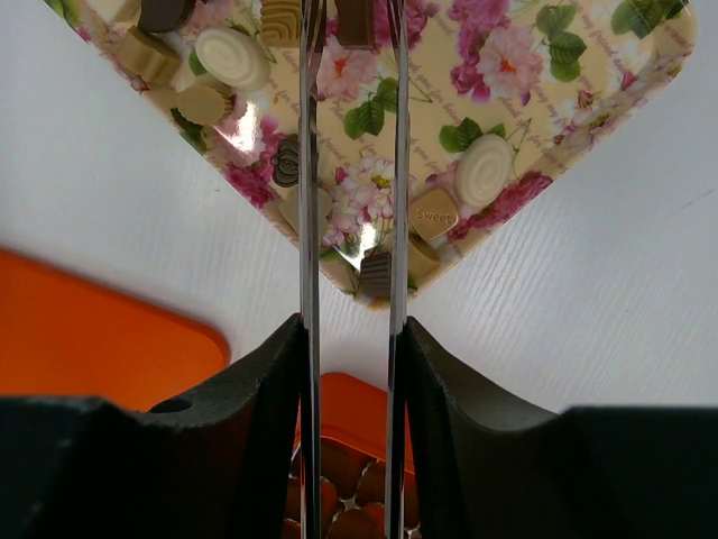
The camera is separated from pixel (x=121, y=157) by 25 cm.
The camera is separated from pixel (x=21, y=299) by 29 cm.
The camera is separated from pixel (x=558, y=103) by 22 cm.
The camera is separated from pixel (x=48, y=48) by 24 cm.
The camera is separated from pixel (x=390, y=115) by 23 cm.
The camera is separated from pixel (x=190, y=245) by 27 cm.
